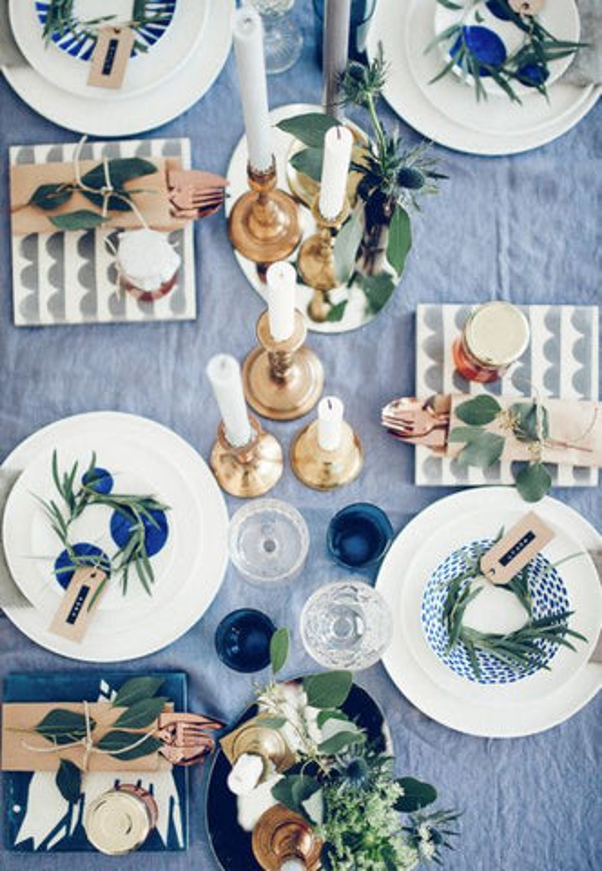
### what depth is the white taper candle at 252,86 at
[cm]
126.4 centimeters

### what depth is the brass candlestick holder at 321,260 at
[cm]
148.7 centimeters

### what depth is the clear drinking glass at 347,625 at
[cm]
143.8 centimeters

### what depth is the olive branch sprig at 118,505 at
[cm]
144.2 centimeters

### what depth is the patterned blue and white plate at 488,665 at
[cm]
142.4 centimeters

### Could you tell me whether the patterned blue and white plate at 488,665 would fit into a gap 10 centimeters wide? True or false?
false

